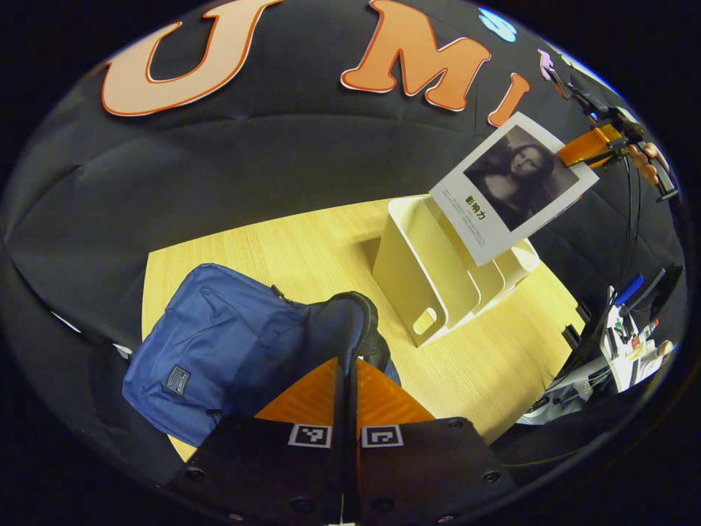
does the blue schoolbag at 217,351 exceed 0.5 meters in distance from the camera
No.
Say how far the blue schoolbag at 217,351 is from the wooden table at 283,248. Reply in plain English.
About 0.311 meters, straight-line.
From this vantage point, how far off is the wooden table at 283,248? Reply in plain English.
0.516 meters.
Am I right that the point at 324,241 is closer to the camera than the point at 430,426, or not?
No.
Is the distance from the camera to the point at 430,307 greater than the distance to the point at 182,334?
Yes.
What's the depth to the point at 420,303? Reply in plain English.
0.361 meters.
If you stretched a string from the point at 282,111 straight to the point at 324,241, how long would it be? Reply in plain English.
Estimated: 0.342 meters.
